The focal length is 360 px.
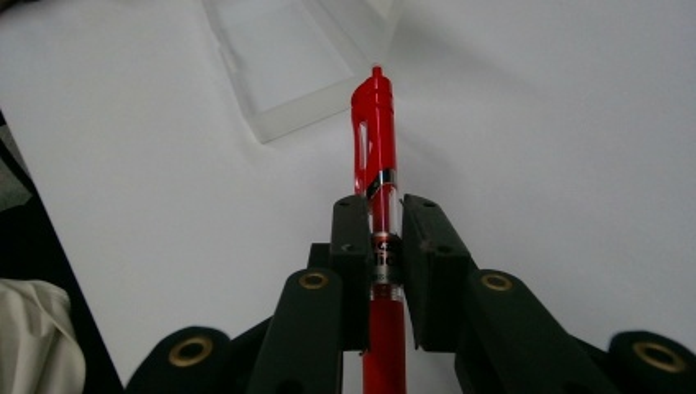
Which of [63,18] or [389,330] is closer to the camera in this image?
[389,330]

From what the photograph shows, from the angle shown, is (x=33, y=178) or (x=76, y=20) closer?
(x=33, y=178)

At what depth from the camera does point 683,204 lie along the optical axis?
0.141 m

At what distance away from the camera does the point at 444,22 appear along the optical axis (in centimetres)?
22.9

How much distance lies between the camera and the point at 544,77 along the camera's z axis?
7.47 inches

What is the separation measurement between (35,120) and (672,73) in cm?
38.2

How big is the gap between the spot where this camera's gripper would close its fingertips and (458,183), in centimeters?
6.7

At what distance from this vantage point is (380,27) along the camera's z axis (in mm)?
187

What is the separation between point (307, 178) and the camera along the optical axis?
178mm

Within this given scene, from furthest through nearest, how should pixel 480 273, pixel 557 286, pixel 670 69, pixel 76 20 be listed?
pixel 76 20 → pixel 670 69 → pixel 557 286 → pixel 480 273

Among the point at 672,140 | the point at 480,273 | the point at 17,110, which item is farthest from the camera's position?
the point at 17,110

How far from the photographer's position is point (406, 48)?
22.1cm

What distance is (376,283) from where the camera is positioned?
0.090 metres

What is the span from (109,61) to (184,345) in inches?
11.49

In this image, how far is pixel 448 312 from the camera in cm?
7.3

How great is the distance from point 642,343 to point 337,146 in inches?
5.88

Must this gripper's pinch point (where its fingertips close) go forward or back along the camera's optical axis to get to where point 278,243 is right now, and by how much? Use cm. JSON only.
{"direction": "forward", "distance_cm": 4.9}

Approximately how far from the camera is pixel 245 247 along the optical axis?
0.163 meters

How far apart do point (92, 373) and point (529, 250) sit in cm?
28.5

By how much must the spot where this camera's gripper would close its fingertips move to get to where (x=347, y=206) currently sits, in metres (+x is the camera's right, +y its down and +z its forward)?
(-0.009, -0.004, -0.016)

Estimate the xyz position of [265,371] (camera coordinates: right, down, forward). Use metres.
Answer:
(-0.011, 0.024, 0.049)

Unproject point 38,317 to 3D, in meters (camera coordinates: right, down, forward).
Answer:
(-0.212, 0.083, 0.244)

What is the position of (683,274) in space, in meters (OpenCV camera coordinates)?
(0.121, 0.028, 0.128)

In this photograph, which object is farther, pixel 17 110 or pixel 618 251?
pixel 17 110

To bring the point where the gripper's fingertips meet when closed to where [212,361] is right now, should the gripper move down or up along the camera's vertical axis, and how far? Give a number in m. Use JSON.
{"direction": "down", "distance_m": 0.018}

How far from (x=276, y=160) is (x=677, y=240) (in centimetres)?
17.5

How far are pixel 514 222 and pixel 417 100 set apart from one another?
0.084 metres
